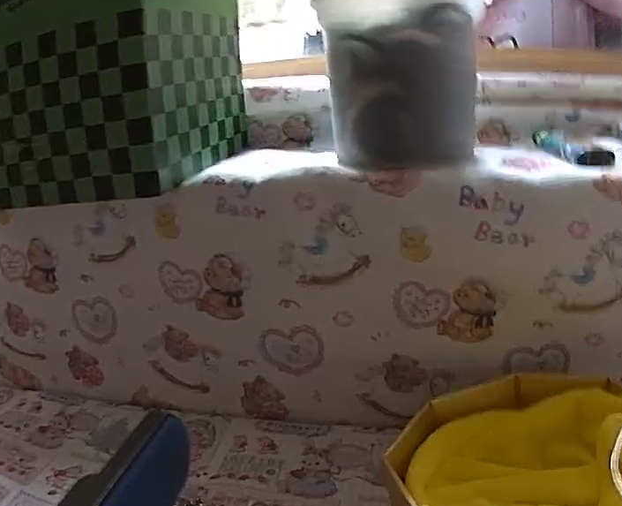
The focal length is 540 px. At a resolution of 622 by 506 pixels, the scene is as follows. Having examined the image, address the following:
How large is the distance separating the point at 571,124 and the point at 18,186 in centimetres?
33.9

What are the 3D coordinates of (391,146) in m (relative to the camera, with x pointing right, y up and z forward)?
(0.039, 0.053, 0.262)

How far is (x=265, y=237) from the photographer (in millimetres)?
274

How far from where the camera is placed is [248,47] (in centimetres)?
36.5

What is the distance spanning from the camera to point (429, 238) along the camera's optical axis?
9.79 inches

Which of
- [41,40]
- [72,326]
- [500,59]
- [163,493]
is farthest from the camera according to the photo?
[500,59]

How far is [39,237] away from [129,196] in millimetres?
95

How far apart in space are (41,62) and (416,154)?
0.20m

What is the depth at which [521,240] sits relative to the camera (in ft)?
0.77

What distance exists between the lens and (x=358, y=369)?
0.935 ft

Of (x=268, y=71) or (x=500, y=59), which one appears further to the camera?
(x=268, y=71)

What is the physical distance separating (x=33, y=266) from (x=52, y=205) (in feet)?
0.21

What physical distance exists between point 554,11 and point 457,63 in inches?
7.80

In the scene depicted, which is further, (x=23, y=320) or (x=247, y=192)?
(x=23, y=320)

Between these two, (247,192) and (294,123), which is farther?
(294,123)

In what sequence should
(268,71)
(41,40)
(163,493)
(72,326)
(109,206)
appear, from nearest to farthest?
(163,493) → (41,40) → (109,206) → (72,326) → (268,71)

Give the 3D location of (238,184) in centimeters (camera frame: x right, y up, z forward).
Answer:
(-3.7, 3.4, 27.0)

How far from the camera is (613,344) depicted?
0.24 m

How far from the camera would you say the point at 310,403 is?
30.0cm

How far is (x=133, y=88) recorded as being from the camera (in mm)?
241

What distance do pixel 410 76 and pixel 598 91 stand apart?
152 millimetres

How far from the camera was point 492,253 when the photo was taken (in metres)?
0.24

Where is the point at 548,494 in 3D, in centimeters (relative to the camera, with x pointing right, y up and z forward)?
(9.5, -10.2, 19.2)
